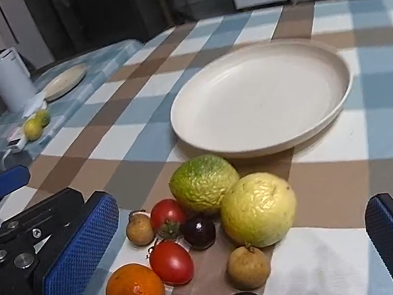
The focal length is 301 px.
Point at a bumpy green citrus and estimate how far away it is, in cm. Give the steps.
Pixel: (204, 184)
Opposite edges: (185, 210), (217, 156)
Size in pixels = √((217 - 185)² + (210 - 156)²) = 63 px
Physical size ≈ 4.7 cm
Distance from the camera = focal length × physical size / size in pixels = 301 × 4.7 / 63 = 22.5 cm
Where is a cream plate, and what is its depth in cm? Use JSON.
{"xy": [262, 98], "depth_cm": 33.6}
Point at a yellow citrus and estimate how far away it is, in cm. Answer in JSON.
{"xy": [258, 216], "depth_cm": 17.5}
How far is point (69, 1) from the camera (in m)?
2.121
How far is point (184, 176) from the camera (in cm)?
21.3
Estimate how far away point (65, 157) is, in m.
0.372
